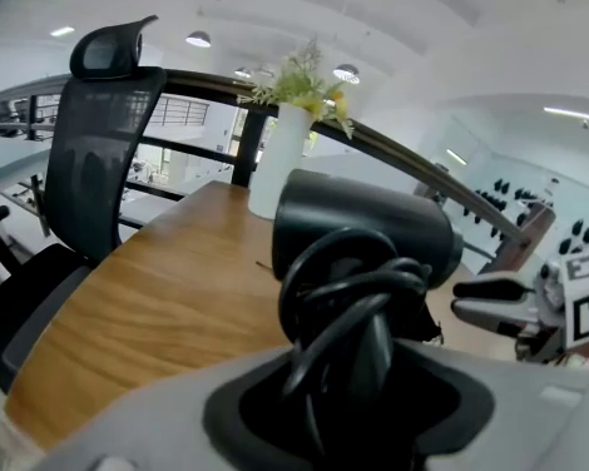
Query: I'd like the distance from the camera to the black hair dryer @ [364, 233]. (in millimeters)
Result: 94 mm.
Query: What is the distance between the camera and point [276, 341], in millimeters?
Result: 204 mm.
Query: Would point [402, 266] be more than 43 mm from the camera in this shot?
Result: Yes.
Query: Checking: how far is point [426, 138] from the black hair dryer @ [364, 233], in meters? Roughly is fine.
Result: 4.27 m.
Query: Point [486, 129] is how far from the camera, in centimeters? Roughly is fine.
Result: 225 cm.
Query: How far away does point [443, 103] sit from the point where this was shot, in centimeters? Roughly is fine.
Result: 228 cm.
